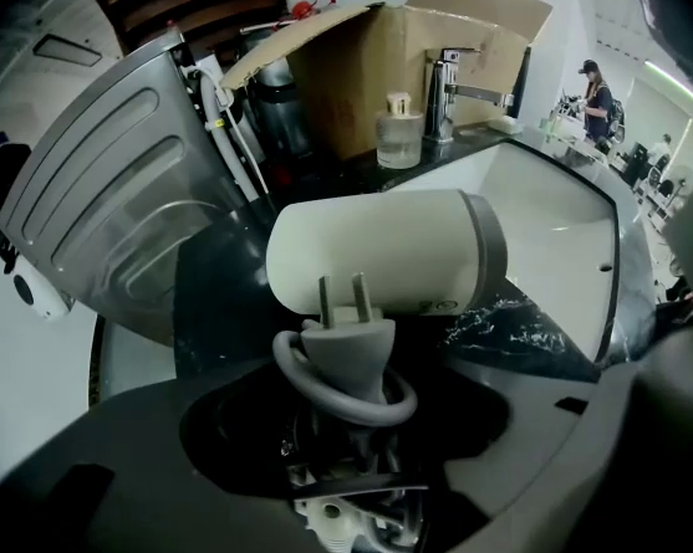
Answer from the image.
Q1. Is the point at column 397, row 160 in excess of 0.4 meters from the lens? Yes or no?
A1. no

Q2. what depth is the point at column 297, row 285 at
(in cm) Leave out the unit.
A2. 10.9

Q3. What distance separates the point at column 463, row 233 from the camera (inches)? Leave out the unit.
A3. 3.3

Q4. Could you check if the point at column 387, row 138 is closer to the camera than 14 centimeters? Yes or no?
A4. no

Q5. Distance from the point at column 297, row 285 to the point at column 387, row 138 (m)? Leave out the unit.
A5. 0.237

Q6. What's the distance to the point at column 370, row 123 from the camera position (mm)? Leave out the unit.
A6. 336

